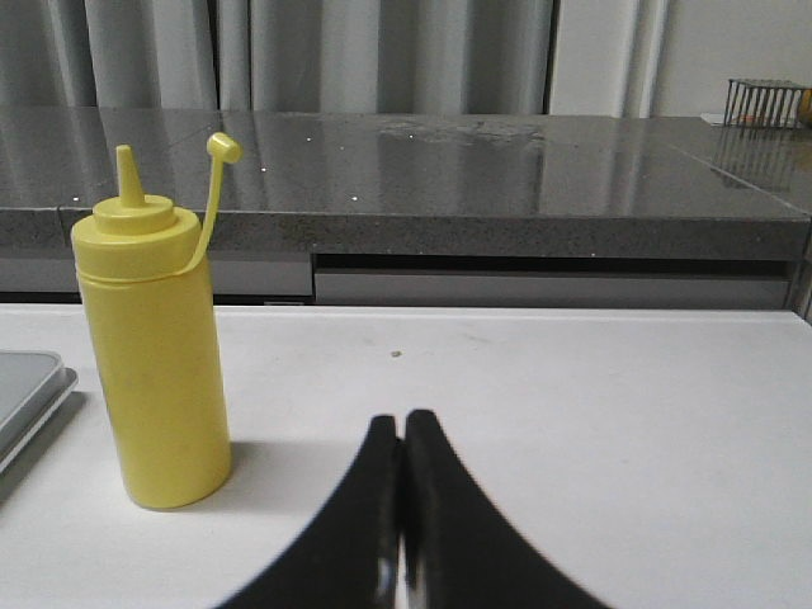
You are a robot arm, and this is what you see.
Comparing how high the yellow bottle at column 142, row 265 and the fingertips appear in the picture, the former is higher.
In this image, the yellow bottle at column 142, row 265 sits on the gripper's left.
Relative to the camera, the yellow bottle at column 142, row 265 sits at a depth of 301 millimetres.
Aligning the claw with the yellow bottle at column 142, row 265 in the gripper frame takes 129 millimetres to the left and 24 millimetres down.
